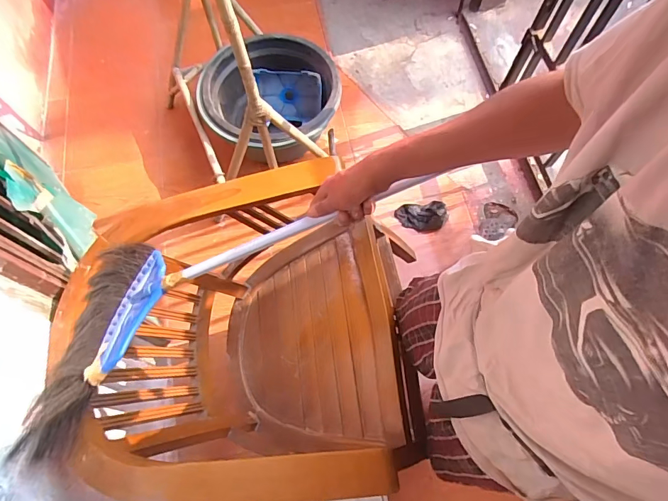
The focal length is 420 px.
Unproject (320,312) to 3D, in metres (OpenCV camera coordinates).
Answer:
(-0.034, 0.153, 1.036)

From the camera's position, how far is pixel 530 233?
1.151 ft

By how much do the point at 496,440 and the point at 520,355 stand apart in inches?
6.74

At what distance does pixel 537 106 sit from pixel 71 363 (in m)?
0.826

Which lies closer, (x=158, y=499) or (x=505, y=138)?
(x=505, y=138)

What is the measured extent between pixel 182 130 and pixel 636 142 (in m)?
2.110

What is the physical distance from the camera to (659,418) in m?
0.267

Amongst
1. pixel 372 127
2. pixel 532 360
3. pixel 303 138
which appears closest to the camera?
pixel 532 360

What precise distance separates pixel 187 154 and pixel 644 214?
1892mm

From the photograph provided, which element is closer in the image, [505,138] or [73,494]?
[505,138]

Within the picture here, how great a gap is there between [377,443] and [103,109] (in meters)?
1.979

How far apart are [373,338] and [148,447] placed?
19.91 inches

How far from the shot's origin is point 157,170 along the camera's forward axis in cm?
179.3

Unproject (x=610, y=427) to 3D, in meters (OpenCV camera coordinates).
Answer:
(0.208, 0.133, 0.316)

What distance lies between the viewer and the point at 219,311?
157.2 centimetres

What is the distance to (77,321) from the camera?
832 mm

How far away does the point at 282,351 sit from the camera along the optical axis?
1059 mm

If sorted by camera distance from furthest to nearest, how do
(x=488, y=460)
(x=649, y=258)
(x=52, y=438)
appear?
(x=52, y=438), (x=488, y=460), (x=649, y=258)

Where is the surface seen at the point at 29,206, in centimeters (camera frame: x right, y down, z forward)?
(-79.5, -11.4, 109.5)

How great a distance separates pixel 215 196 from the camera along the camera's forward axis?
898 millimetres

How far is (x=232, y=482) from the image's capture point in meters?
0.676

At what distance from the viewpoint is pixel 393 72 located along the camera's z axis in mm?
2133

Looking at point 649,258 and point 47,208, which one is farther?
point 47,208
